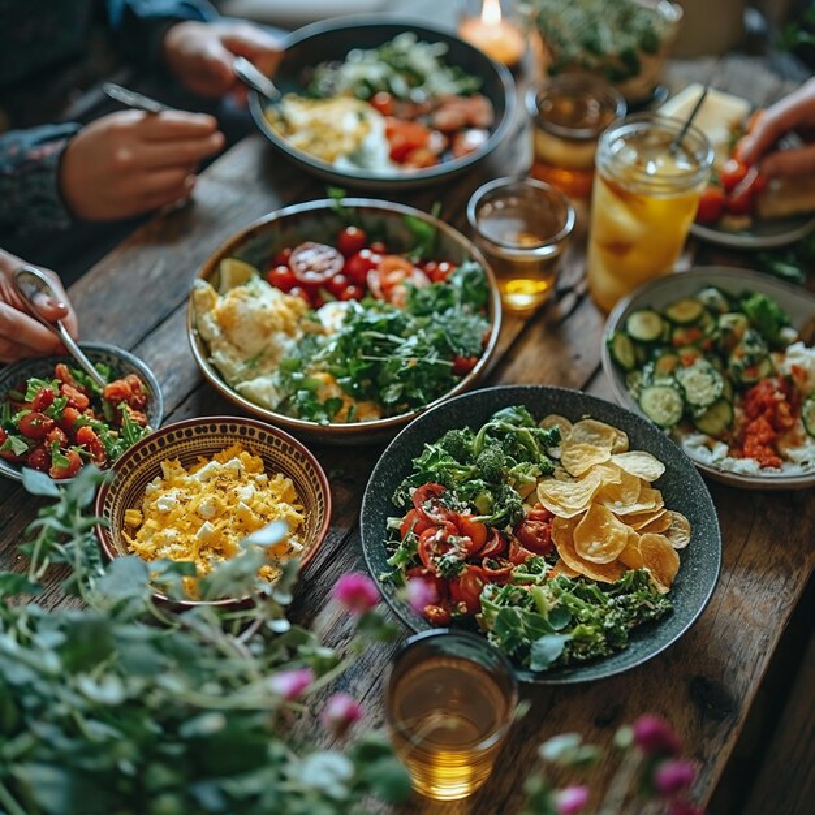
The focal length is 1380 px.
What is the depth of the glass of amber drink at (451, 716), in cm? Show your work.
Opposite edges: (451, 629), (451, 801)
Actual size ≈ 10.4 cm
Size in the image = 801 - 629 = 172 px
Distance = focal length * actual size / size in the image = 1380 * 10.4 / 172 = 83.4 cm
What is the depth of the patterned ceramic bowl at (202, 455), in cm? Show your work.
Opposite edges: (97, 493), (331, 507)
Actual size ≈ 16.5 cm
Size in the image = sqrt((331 - 97)^2 + (507 - 493)^2) = 234 px
Distance = focal length * actual size / size in the image = 1380 * 16.5 / 234 = 97.3 cm
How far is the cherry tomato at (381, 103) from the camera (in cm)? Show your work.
Opposite edges: (383, 91), (383, 115)
Actual size ≈ 2.3 cm
Size in the image = 115 - 91 = 24 px
Distance = focal length * actual size / size in the image = 1380 * 2.3 / 24 = 132.2 cm
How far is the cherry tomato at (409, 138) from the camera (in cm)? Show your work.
Opposite edges: (400, 119), (400, 164)
Actual size ≈ 4.2 cm
Size in the image = 164 - 119 = 45 px
Distance = focal length * actual size / size in the image = 1380 * 4.2 / 45 = 128.8 cm
